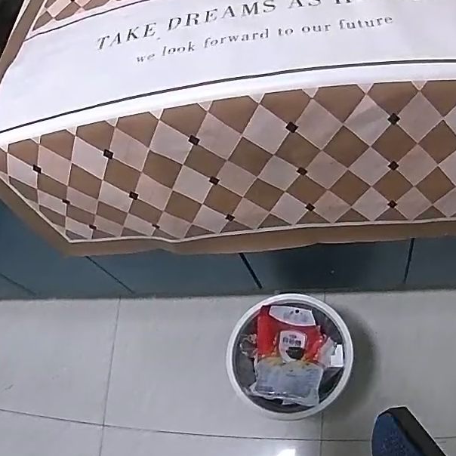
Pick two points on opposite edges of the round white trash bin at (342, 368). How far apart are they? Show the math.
Actual size ≈ 24.4 cm
Edge pixels: (262, 411), (320, 300)
Size in the image = √((320 − 262)² + (411 − 300)²) = 125 px
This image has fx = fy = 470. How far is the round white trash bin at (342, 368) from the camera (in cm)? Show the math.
Distance from the camera = focal length × actual size ÷ size in the image = 470 × 24.4 ÷ 125 = 91.7 cm
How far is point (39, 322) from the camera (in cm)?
144.4
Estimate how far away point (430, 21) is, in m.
0.42
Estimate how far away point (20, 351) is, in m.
1.44
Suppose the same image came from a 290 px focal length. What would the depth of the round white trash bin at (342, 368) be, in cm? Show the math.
Distance from the camera = focal length × actual size ÷ size in the image = 290 × 24.4 ÷ 125 = 56.6 cm
